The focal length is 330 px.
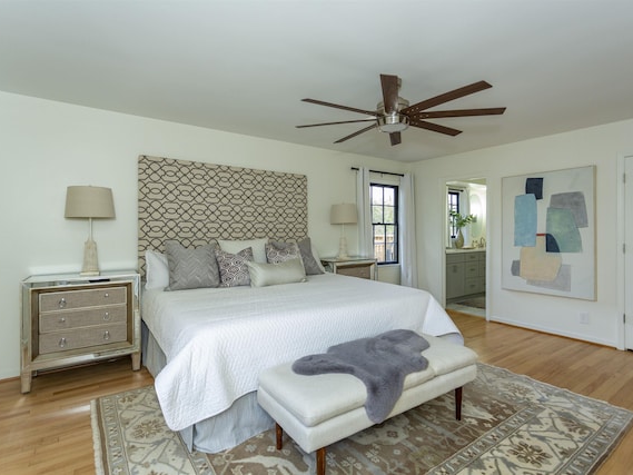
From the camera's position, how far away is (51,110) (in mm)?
3029

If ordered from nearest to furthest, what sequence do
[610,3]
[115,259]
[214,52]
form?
[610,3], [214,52], [115,259]

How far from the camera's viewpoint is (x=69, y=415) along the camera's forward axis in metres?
2.29

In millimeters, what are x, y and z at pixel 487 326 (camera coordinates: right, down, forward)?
(2297, 1192, 4414)

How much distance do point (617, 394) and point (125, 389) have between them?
3855mm

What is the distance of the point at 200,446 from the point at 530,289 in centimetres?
414

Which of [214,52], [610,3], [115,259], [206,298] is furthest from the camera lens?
[115,259]

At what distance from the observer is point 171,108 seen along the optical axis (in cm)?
319

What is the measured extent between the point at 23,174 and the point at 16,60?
39.4 inches

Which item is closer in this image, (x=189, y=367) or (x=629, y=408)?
(x=189, y=367)

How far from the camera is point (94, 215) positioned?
2.87 metres

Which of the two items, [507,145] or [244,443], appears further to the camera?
[507,145]

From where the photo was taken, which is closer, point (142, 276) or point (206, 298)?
point (206, 298)

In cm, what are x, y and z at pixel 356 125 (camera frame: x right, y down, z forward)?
(44, -123, 363)

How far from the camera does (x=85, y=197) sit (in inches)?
113

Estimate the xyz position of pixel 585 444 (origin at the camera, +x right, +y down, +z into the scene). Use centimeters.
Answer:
(158, 121, 192)

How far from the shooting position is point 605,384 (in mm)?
2706

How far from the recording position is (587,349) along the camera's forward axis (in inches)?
138

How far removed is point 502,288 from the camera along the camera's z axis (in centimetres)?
452

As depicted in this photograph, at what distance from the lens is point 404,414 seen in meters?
2.27

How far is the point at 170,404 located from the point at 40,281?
5.66ft

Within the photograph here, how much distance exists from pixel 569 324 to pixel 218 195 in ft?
14.4

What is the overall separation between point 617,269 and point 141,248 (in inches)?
197
